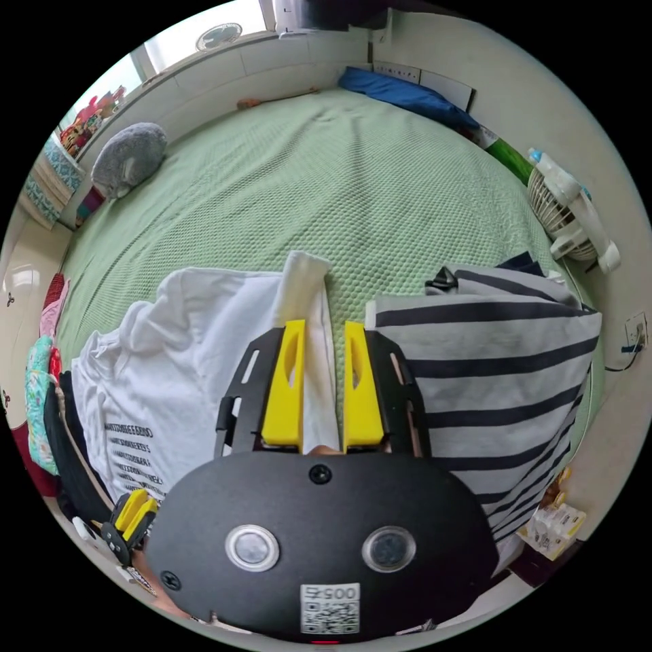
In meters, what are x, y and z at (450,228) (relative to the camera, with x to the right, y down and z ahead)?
(0.157, -0.130, 0.192)

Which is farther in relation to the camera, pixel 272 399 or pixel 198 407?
pixel 198 407

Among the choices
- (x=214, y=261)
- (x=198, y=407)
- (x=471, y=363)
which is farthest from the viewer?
(x=214, y=261)

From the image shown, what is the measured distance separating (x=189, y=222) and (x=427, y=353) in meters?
0.354

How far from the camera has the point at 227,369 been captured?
0.161 meters

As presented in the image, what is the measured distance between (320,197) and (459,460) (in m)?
0.294

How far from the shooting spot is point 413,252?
18.7 cm

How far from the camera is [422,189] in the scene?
20.9cm

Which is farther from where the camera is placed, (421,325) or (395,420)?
(421,325)

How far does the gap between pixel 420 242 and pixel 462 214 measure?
0.099 m

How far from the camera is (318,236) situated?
0.189 metres

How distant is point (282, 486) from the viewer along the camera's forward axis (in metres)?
0.041

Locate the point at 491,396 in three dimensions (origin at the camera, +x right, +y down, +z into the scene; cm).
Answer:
(10.1, 4.1, 8.7)

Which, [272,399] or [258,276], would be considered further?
[258,276]

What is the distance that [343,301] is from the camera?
17.0cm

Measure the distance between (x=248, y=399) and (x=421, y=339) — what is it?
98 mm

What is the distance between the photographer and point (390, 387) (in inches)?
2.99

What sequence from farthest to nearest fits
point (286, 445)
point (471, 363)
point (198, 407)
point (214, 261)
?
1. point (214, 261)
2. point (198, 407)
3. point (471, 363)
4. point (286, 445)

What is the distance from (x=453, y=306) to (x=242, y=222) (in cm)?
25.1

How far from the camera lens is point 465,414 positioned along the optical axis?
0.093m

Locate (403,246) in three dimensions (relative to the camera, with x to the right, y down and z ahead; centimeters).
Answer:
(8.4, -9.3, 18.9)

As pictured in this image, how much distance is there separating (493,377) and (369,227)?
188 mm

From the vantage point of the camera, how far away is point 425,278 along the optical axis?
178 mm
